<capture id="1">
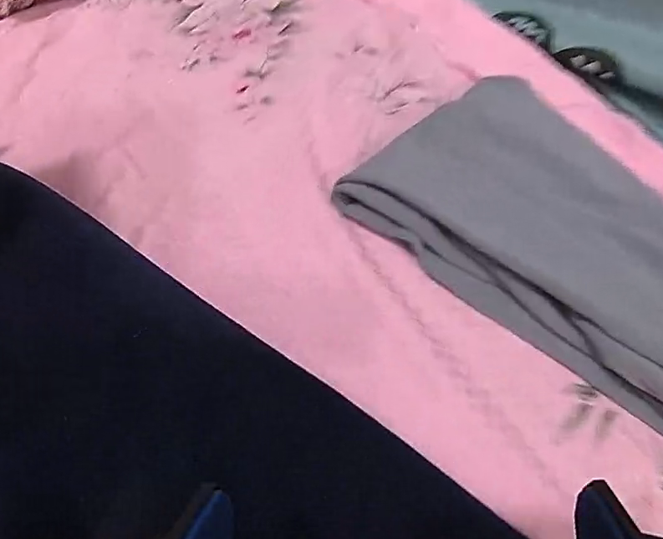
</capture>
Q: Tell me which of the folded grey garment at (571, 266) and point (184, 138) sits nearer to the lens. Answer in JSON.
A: {"result": "folded grey garment at (571, 266)"}
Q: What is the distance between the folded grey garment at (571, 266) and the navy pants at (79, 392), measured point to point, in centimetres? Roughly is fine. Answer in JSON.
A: {"result_cm": 22}
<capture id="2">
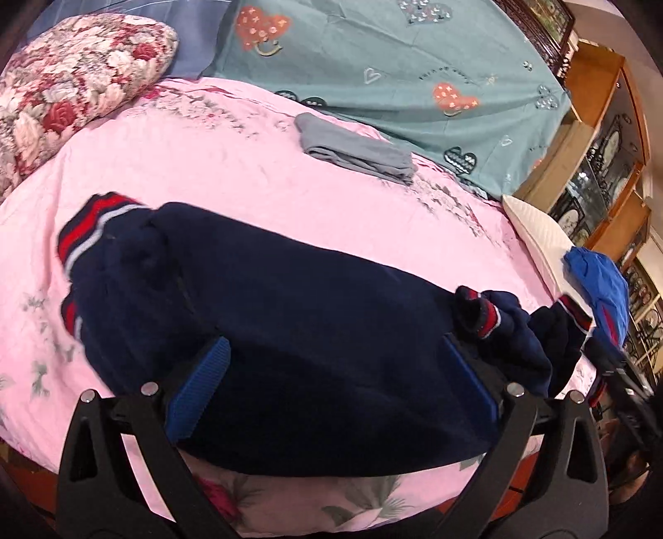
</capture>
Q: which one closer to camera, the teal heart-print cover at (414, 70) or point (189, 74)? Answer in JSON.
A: {"result": "point (189, 74)"}
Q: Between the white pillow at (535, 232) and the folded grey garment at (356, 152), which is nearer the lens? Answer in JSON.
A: {"result": "folded grey garment"}
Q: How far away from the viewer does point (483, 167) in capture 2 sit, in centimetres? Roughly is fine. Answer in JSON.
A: {"result_cm": 79}
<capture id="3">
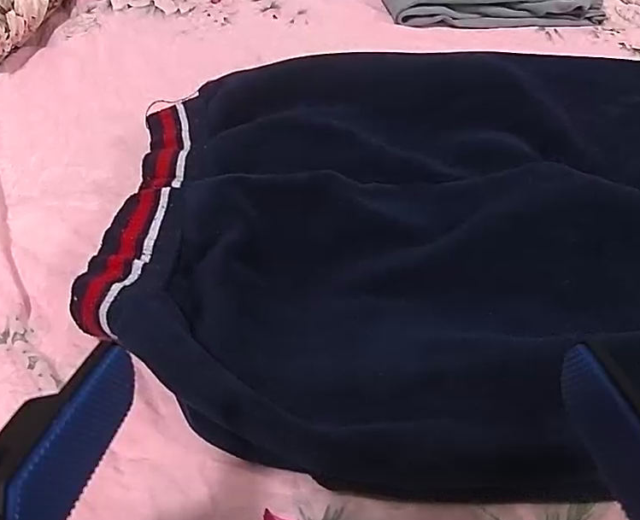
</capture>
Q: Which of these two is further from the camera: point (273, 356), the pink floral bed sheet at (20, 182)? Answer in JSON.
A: {"result": "pink floral bed sheet at (20, 182)"}
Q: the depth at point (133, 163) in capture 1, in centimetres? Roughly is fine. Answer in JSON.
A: {"result_cm": 28}
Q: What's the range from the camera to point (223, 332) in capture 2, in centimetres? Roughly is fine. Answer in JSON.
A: {"result_cm": 12}
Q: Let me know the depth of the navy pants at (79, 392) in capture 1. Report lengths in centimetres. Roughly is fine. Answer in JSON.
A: {"result_cm": 16}
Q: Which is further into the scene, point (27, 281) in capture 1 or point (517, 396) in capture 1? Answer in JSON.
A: {"result": "point (517, 396) in capture 1"}
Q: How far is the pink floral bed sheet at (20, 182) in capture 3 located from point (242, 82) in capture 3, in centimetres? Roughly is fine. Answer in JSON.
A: {"result_cm": 19}
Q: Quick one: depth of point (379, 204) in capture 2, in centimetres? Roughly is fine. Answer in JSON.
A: {"result_cm": 41}
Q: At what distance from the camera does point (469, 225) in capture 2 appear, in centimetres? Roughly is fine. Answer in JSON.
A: {"result_cm": 56}
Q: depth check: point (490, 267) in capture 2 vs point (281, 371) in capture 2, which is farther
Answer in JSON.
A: {"result": "point (490, 267) in capture 2"}
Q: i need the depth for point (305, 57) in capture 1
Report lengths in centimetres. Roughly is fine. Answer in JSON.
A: {"result_cm": 38}
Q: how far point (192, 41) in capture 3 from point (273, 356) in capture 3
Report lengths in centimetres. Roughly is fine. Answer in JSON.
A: {"result_cm": 38}
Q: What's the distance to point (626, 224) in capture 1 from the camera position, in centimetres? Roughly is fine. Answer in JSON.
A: {"result_cm": 25}
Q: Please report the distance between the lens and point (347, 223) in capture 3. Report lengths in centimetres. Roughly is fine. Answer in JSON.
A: {"result_cm": 28}
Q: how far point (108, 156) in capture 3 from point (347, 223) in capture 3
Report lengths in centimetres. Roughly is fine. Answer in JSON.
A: {"result_cm": 20}
